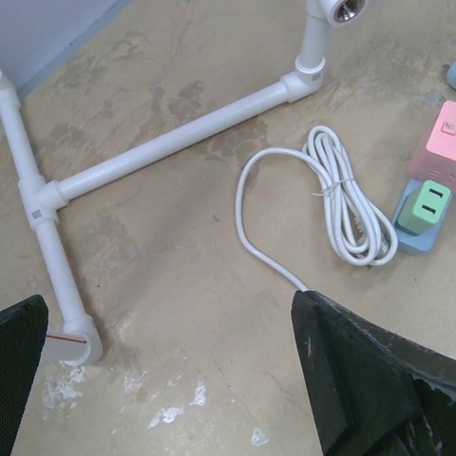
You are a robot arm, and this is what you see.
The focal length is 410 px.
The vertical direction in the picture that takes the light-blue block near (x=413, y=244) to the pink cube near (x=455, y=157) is up.
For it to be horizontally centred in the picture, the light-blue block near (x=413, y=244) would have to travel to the left.
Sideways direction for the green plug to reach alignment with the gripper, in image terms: left.
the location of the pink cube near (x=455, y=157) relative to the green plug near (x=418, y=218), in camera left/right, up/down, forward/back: 3.3 centimeters right, 5.5 centimeters up and 0.2 centimeters back
